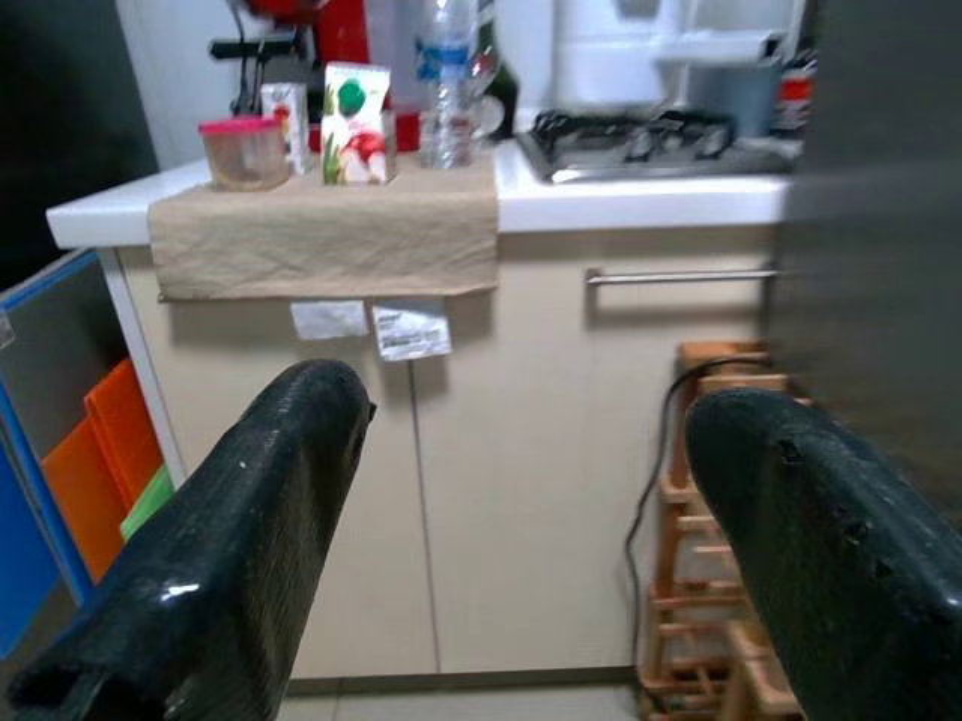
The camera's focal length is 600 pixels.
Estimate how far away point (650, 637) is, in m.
0.779
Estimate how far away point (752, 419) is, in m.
0.085
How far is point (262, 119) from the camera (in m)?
0.603
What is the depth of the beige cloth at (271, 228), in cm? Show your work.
Real span ≈ 31.6 cm
Edge pixels: (151, 231), (495, 224)
Span in the image = √((495 − 151)² + (231 − 224)²) = 344 px
Depth = focal length × real span ÷ span in the image = 600 × 31.6 ÷ 344 = 55.1 cm
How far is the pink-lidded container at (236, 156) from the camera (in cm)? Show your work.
Real span ≈ 7.6 cm
Edge pixels: (208, 162), (285, 146)
Span in the image = √((285 − 208)² + (162 − 146)²) = 79 px
Depth = focal length × real span ÷ span in the image = 600 × 7.6 ÷ 79 = 57.7 cm
